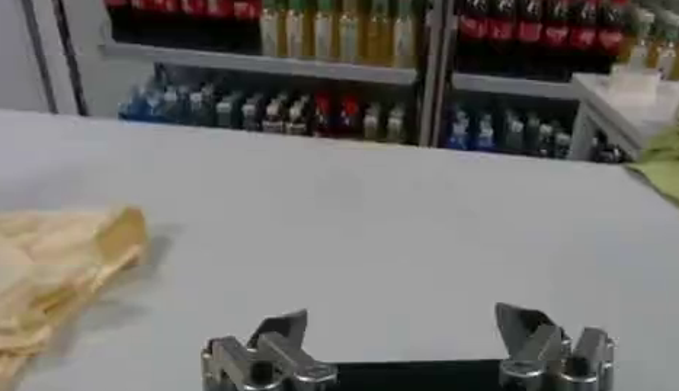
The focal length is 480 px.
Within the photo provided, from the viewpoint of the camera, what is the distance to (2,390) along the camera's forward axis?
0.28 metres

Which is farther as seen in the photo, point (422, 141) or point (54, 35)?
point (54, 35)

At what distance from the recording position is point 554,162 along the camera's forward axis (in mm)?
599

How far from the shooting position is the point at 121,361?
0.979 ft

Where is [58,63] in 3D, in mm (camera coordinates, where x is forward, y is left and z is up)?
(2158, 1160, 547)

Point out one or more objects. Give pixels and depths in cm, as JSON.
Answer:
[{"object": "shirt", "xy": [7, 284], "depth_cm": 36.2}]

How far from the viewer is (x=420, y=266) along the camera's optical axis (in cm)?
38.9

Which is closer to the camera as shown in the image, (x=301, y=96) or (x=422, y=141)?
(x=422, y=141)

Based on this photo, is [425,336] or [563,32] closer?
[425,336]

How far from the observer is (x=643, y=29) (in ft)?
3.85

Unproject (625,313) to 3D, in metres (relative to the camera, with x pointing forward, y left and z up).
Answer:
(0.342, -0.219, -0.090)

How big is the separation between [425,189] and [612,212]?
20.2 cm

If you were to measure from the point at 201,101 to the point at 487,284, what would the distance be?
1.25 m

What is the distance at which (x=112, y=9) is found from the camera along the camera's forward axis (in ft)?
4.64

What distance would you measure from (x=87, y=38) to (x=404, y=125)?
1432 mm

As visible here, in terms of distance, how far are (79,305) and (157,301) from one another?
0.05 m

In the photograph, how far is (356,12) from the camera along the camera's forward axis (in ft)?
4.24

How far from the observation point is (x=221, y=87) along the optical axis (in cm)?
158.1
